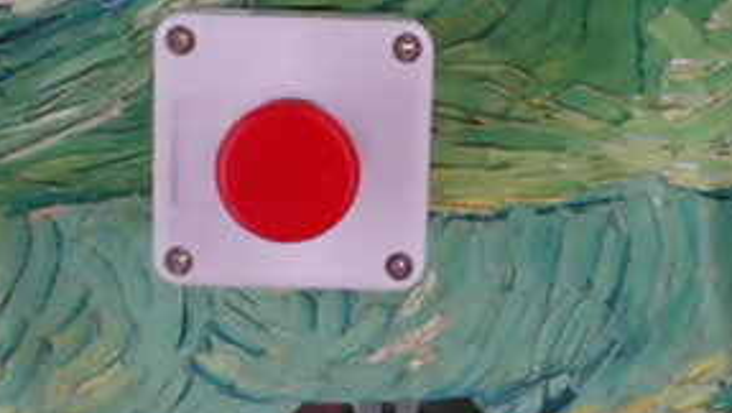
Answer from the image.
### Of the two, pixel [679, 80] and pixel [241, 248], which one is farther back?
pixel [679, 80]

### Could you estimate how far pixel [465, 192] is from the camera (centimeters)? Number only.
37

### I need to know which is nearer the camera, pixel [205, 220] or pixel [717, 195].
pixel [205, 220]

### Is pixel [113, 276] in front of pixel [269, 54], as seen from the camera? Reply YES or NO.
NO

